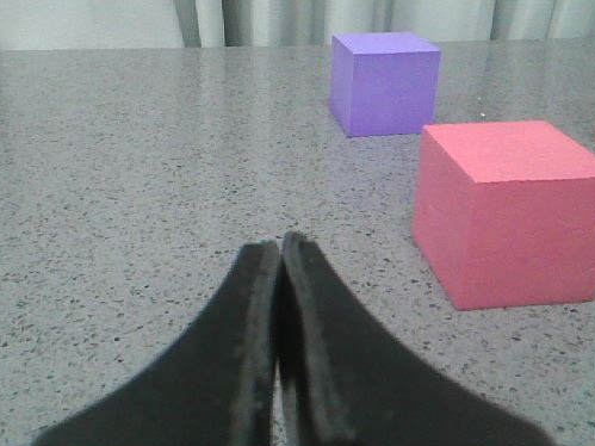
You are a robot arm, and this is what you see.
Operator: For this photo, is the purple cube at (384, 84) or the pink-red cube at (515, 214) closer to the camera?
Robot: The pink-red cube is nearer.
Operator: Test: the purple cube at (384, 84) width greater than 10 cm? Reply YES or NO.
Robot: NO
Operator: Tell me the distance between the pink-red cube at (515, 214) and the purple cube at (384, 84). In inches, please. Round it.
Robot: Just about 7 in.
